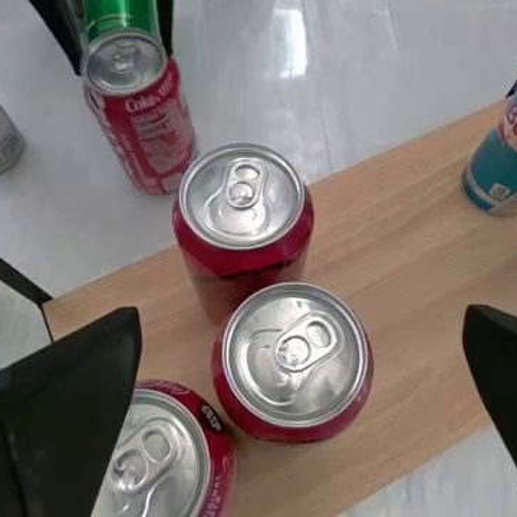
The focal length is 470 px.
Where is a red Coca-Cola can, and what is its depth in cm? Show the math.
Location: (243, 216)
Endpoints: (181, 255), (305, 187)
Span in pixels = sqrt((305 - 181)^2 + (255 - 187)^2) = 141 px
True span: about 6.2 cm
Depth = focal length * true span / span in pixels = 470 * 6.2 / 141 = 20.7 cm
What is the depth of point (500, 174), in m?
0.30
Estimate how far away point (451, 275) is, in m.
0.32
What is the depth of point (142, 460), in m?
0.16
